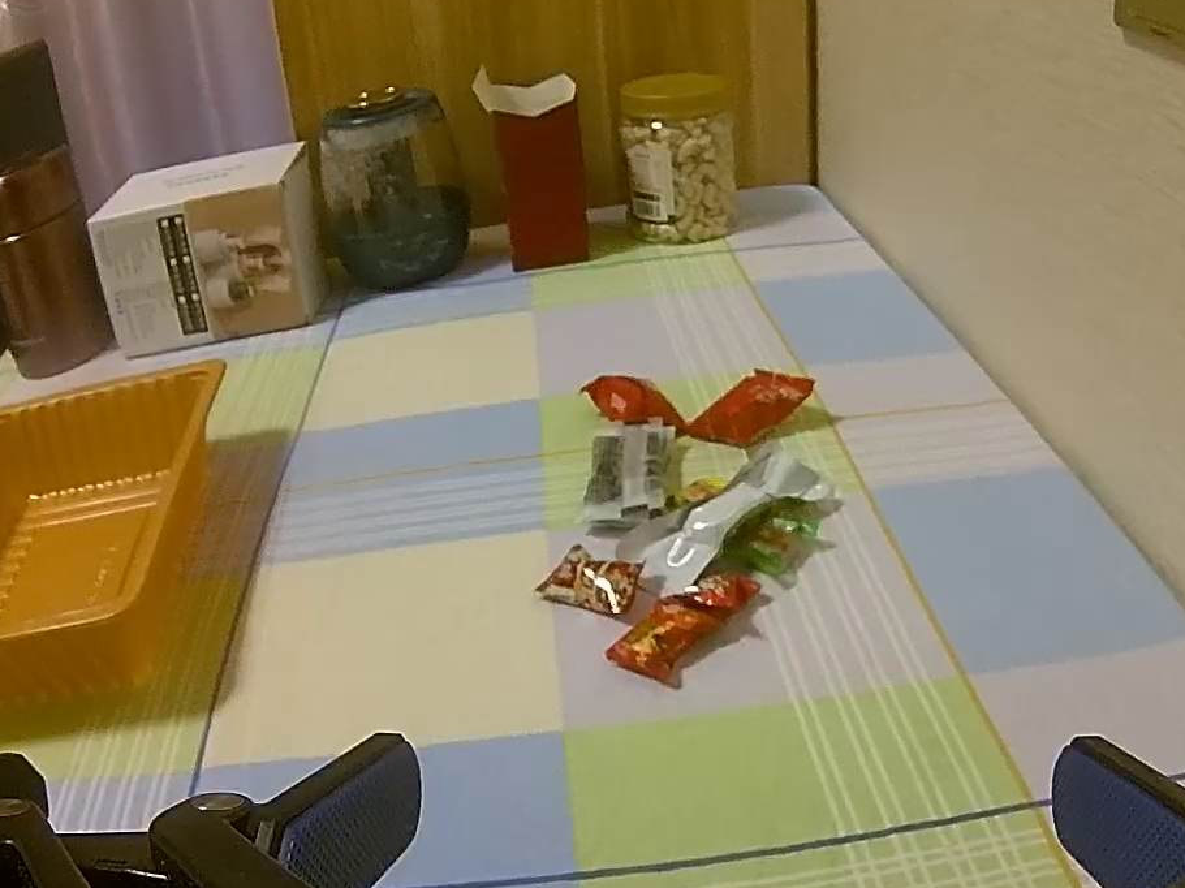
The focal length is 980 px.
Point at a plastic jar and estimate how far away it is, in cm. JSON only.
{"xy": [671, 117], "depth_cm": 77.4}
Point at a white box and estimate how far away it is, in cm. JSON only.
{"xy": [207, 253], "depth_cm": 70.2}
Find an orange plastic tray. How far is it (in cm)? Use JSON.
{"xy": [34, 570], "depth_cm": 50.0}
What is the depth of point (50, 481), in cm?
56.4
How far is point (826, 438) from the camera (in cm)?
57.5
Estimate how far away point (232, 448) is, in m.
0.611
